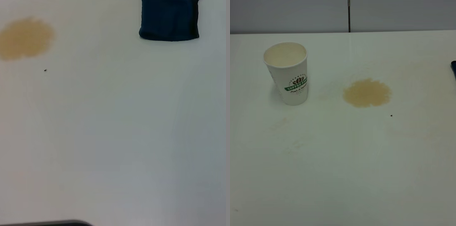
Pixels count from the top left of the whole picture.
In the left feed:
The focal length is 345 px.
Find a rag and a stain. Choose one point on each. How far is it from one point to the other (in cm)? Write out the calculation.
Rag: pixel (169, 15), depth ~ 63.2 cm
Stain: pixel (22, 38), depth ~ 61.3 cm
Offset in the image plane ~ 26.2 cm
Depth offset = 63.2 - 61.3 = 1.9 cm
Total distance = sqrt(offset in the image plane**2 + depth offset**2) = sqrt(26.2**2 + 1.9**2) = 26.3 cm
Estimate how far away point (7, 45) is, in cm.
60.6
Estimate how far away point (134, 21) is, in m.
0.634
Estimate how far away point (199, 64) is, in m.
0.581
